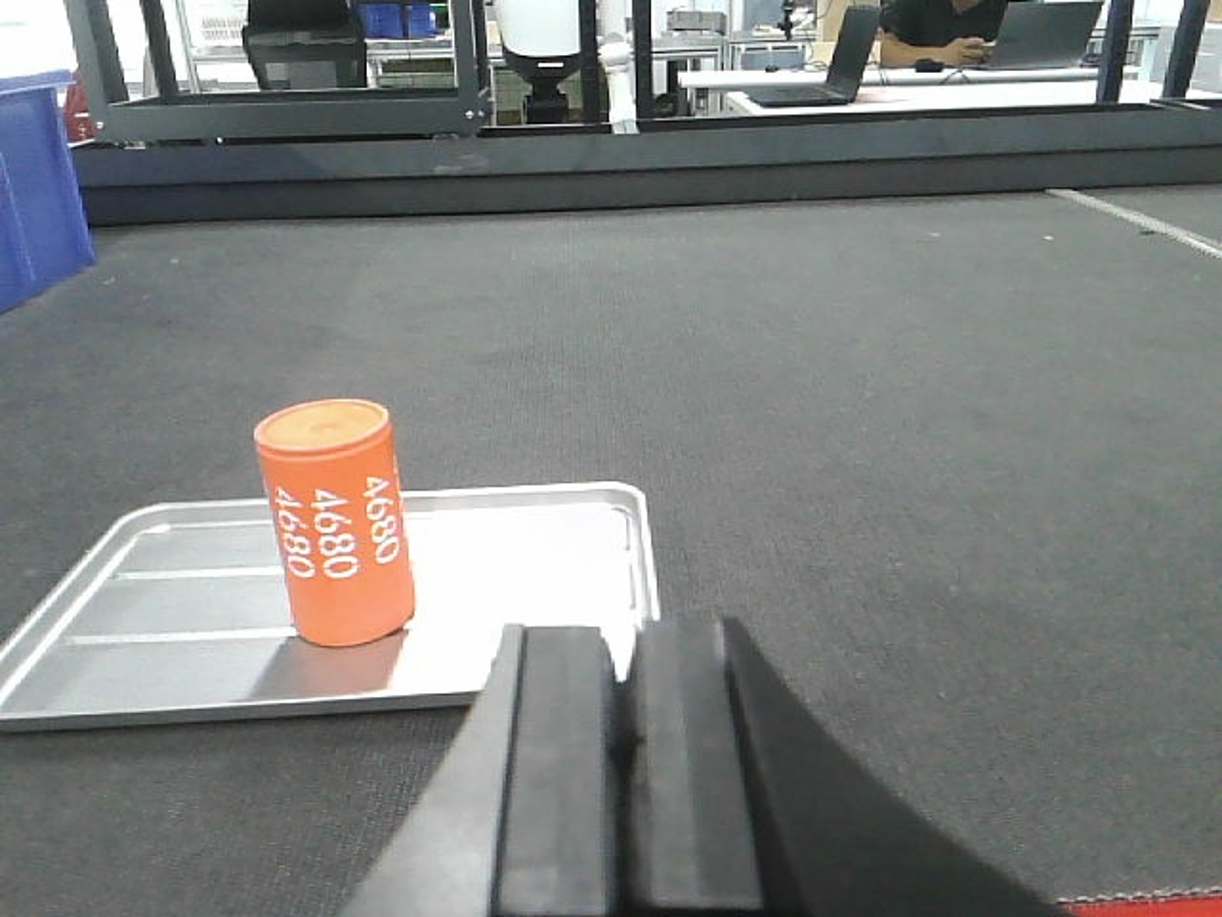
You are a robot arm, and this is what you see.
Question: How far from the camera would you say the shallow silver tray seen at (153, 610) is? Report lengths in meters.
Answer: approx. 0.372 m

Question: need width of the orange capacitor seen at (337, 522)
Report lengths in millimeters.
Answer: approx. 43 mm

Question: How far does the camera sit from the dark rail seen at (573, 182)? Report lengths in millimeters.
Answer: approx. 1018 mm

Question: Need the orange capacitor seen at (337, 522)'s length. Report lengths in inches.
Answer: approx. 3.5 in

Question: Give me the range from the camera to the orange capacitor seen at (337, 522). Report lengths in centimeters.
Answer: approx. 32.5 cm

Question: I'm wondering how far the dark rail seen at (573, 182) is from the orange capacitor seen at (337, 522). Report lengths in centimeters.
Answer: approx. 75.5 cm

